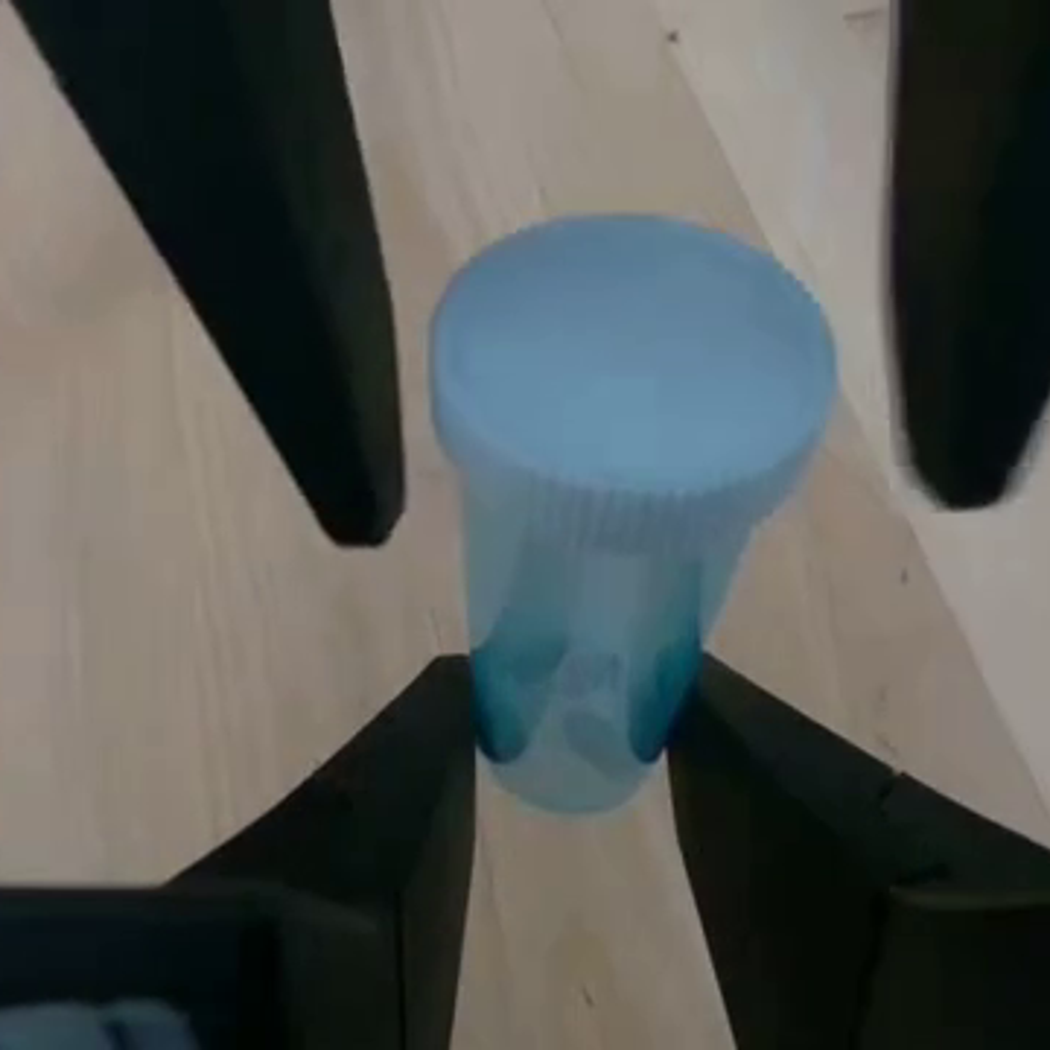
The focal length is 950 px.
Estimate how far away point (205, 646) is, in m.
0.18
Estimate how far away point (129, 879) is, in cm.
16.4
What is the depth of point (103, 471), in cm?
20.5
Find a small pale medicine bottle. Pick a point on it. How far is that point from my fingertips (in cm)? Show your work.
Where the fingertips would meet: at (564, 691), depth ≈ 10.9 cm
Small pale medicine bottle: at (593, 500), depth ≈ 5.6 cm
Forward = object depth − fingertip depth = 5.6 − 10.9 = -5.3 cm
Right of the fingertips ≈ -0.3 cm
Down from the fingertips ≈ -2.0 cm
Total distance = √(forward² + right² + down²) = √((-5.3)² + (-0.3)² + (-2.0)²) = 5.7 cm
